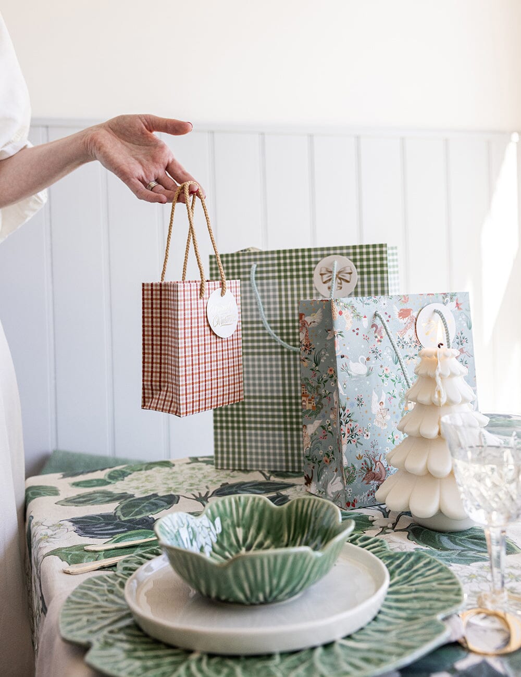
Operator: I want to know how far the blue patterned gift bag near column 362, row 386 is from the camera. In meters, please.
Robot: I'd say 1.080 m.
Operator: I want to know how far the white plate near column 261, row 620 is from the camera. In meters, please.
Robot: I'd say 0.768 m.
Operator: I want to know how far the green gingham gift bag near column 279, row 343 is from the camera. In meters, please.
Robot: I'd say 1.233 m.
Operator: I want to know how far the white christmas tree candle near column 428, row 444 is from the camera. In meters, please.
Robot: I'd say 0.977 m.
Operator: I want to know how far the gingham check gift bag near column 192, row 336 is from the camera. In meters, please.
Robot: I'd say 1.055 m.
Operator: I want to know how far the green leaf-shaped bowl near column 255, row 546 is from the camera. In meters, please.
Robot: I'd say 0.878 m.
